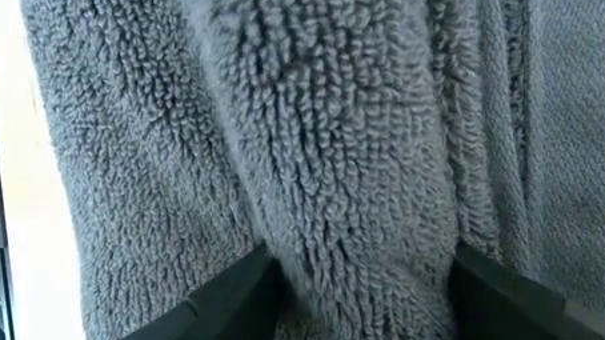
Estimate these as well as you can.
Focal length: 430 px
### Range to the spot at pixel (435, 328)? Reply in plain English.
The camera is 3.5 inches from the spot at pixel (435, 328).

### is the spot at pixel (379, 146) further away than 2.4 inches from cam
Yes.

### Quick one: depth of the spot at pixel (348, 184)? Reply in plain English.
3.3 inches or so.

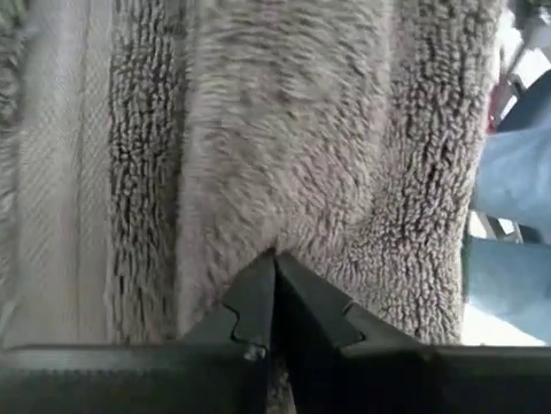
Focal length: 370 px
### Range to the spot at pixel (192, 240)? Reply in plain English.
The camera is 4.3 inches from the spot at pixel (192, 240).

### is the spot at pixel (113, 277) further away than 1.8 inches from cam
Yes.

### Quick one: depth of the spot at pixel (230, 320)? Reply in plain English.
2.6 inches or so.

